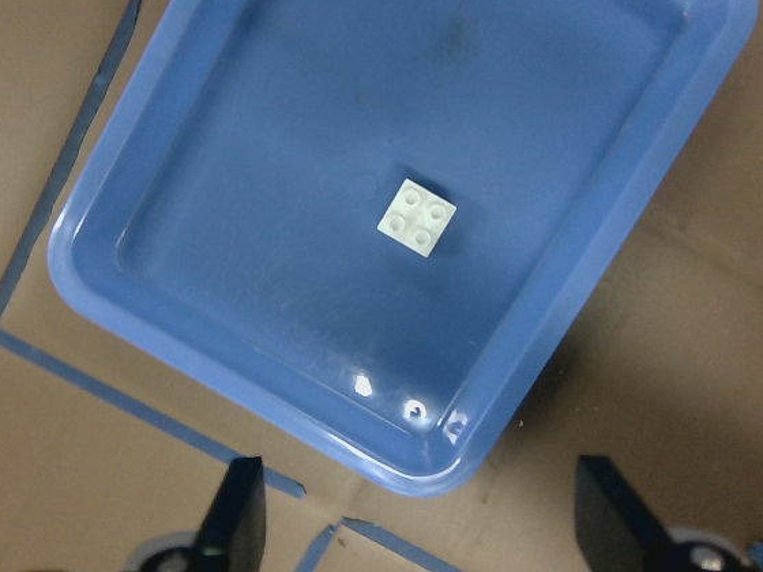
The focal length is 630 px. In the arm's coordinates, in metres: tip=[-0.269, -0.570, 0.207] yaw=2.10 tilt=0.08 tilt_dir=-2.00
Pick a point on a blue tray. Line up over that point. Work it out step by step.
Blue tray: at (525, 67)
Going straight down, the gripper lands at: (415, 327)
Error right in the picture ≈ 0.063 m
Error up in the picture ≈ 0.146 m
Picture right, in the arm's axes = (cos(yaw), sin(yaw)) = (cos(2.10), sin(2.10)) = (-0.505, 0.863)
Picture up, in the arm's axes = (-sin(yaw), cos(yaw)) = (-0.863, -0.505)
Move = error right × picture right + error up × picture up = 0.063 × (-0.505, 0.863) + 0.146 × (-0.863, -0.505) = (-0.158, -0.019) m
Target = tip + move = (-0.269, -0.570) + (-0.158, -0.019) = (-0.427, -0.589) m
Length of the move = √((-0.158)² + (-0.019)²) = 0.159 m
Already lined up (within 0.02 m)? 0.159 ≥ 0.02, so no
